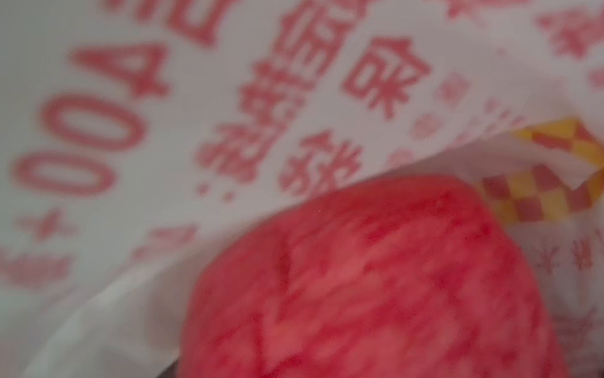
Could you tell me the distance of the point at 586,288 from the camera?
0.354 feet

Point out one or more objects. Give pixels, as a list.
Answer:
- apple (375, 336)

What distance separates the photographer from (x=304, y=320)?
7.7 centimetres

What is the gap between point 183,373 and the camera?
89mm

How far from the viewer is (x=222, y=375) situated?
0.268 feet

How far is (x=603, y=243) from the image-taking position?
0.106 metres
